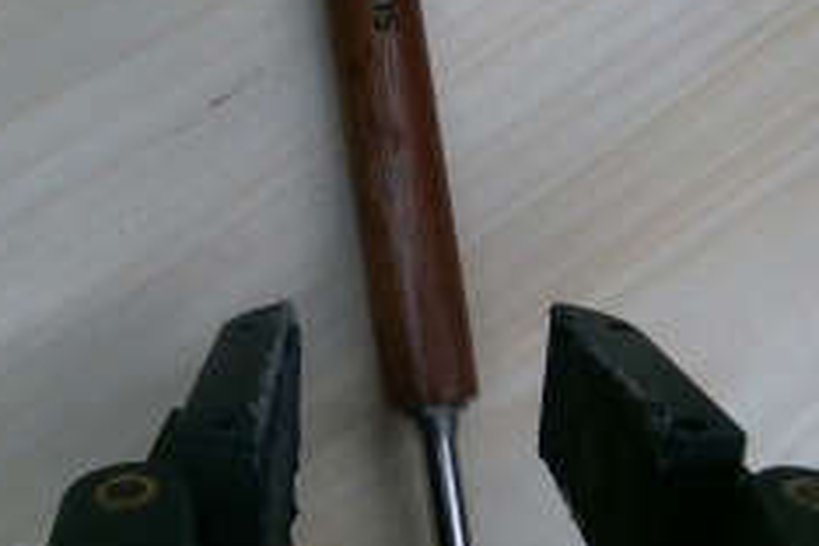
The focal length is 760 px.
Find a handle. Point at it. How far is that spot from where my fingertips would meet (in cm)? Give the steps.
Where the fingertips would meet: at (422, 369), depth ≈ 11.4 cm
Handle: at (397, 162), depth ≈ 13.9 cm
Ahead = object depth - fingertip depth = 13.9 - 11.4 = 2.5 cm
Right of the fingertips ≈ -0.2 cm
Down from the fingertips ≈ -3.6 cm
Straight-line distance = sqrt(ahead^2 + right^2 + down^2) = sqrt(2.5^2 + (-0.2)^2 + (-3.6)^2) = 4.4 cm
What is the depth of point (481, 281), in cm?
15.0
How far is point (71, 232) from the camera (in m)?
0.144
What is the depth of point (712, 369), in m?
0.152
